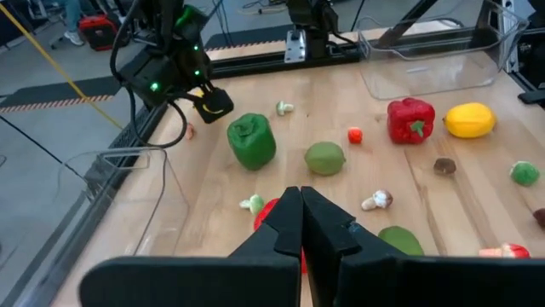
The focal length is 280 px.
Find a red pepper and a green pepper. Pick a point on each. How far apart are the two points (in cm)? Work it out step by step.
Red pepper: at (410, 119), depth ≈ 42.1 cm
Green pepper: at (252, 140), depth ≈ 42.0 cm
Offset across the image ≈ 24.3 cm
Depth offset = 42.1 − 42.0 = 0.1 cm
Straight-line distance = √(offset across the image² + depth offset²) = √(24.3² + 0.1²) = 24.3 cm
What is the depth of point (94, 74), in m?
3.284
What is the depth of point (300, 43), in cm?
76.0
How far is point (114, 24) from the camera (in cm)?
358.1
